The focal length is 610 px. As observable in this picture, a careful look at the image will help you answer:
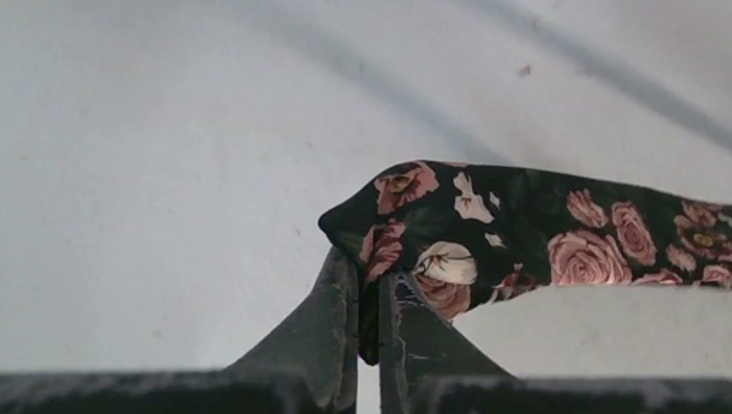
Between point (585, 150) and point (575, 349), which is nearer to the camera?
point (585, 150)

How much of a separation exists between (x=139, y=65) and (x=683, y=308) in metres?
0.30

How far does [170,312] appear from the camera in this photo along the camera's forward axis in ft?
0.82

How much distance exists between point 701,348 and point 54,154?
1.125 ft

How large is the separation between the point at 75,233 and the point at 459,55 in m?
0.17

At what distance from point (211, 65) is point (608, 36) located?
17.6 cm

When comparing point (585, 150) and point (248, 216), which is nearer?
point (248, 216)

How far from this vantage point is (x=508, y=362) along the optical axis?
0.30 m

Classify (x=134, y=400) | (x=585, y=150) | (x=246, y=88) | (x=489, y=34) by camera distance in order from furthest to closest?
(x=585, y=150) > (x=489, y=34) > (x=246, y=88) > (x=134, y=400)

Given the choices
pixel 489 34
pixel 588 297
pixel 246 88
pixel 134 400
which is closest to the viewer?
pixel 134 400

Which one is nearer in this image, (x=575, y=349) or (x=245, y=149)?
(x=245, y=149)

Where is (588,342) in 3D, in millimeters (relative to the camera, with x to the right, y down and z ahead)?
(117, 71, 317)

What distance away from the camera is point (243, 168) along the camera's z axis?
0.24 metres

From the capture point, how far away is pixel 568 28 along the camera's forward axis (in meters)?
0.27

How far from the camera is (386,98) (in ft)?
0.82

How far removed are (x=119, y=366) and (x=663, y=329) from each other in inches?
10.85

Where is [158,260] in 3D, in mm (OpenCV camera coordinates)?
(-81, 21, 242)

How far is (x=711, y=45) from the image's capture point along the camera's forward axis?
0.29 m

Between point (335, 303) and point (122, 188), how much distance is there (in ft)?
0.51

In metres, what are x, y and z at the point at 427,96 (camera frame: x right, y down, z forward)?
(0.026, -0.047, 0.255)

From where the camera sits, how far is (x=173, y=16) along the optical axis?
0.718 feet

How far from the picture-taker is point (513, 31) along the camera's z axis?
258mm

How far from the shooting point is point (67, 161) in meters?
0.22
